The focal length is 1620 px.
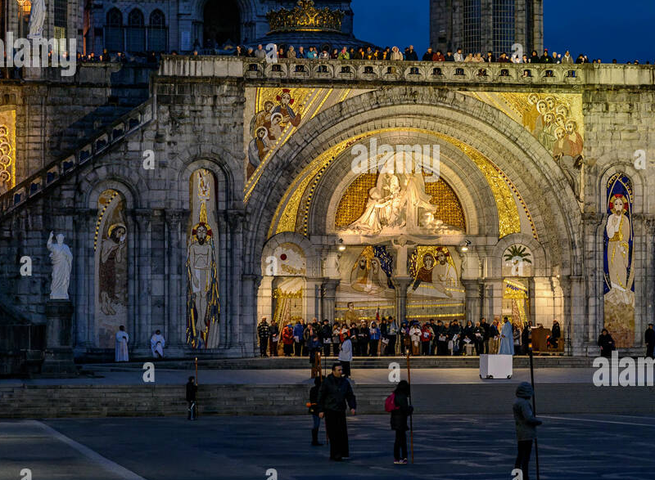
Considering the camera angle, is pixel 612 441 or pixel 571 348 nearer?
pixel 612 441

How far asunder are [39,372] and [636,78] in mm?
23041

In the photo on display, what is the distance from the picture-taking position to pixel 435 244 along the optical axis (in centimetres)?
5666

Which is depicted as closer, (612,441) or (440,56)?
(612,441)

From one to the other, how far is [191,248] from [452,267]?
31.9 feet

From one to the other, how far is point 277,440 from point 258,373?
17.0 m

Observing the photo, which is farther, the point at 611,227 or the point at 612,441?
the point at 611,227

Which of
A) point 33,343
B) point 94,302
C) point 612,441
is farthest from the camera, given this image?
point 94,302

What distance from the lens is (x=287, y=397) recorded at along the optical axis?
133 feet

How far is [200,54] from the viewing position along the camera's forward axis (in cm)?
5440

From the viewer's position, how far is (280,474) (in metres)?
24.8

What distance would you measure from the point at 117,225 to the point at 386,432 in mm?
21348

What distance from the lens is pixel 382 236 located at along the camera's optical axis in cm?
5633

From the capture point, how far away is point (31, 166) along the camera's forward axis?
182 ft

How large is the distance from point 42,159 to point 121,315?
6.37 metres

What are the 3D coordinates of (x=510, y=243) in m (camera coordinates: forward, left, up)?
(56.33, -6.37, -0.12)

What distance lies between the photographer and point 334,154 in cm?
5579

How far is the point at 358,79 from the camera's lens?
177ft

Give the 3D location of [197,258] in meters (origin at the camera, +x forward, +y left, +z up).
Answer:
(53.57, 4.26, -0.62)

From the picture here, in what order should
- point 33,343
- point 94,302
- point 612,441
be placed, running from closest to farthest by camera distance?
point 612,441 < point 33,343 < point 94,302

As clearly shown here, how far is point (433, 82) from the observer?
178 feet

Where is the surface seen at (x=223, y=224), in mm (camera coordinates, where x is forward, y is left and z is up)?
(53664, 3437, 515)

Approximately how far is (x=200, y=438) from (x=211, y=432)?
1.85 metres
